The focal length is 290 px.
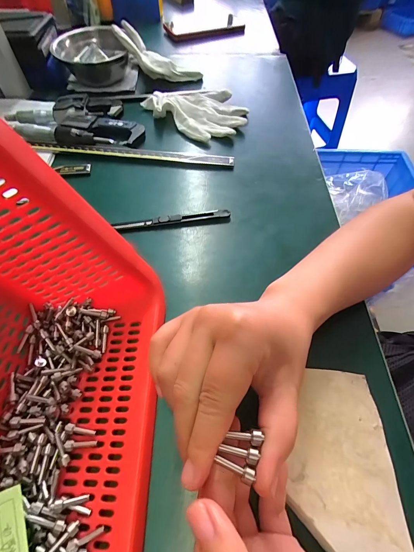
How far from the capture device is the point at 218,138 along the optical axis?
398mm

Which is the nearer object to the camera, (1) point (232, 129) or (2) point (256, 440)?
(2) point (256, 440)

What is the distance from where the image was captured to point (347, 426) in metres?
0.21

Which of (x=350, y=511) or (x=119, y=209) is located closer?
(x=350, y=511)

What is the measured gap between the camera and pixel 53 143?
38.1 cm

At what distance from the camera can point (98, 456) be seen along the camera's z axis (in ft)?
0.66

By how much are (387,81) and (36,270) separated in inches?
85.89

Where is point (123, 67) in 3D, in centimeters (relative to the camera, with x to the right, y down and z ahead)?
(-13.5, -33.4, 46.0)

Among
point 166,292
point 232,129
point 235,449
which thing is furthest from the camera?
point 232,129

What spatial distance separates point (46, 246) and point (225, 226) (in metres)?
0.19

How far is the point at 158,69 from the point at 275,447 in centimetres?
51.5

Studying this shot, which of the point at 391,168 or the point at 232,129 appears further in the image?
the point at 391,168

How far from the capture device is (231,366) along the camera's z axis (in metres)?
0.14

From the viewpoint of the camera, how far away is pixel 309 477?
0.19 metres

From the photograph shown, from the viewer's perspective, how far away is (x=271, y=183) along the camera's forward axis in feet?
1.18

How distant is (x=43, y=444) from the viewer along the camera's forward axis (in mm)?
196

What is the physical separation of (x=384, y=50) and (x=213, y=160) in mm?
1891

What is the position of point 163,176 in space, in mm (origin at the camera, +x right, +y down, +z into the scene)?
(-56, -128, 370)

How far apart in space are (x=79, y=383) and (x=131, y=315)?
6.7cm

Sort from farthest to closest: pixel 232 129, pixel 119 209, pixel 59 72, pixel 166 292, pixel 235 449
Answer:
pixel 59 72 → pixel 232 129 → pixel 119 209 → pixel 166 292 → pixel 235 449

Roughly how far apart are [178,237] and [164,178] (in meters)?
0.10

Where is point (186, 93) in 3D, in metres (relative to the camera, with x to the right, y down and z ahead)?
(-0.031, -0.277, 0.435)

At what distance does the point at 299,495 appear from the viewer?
185 mm
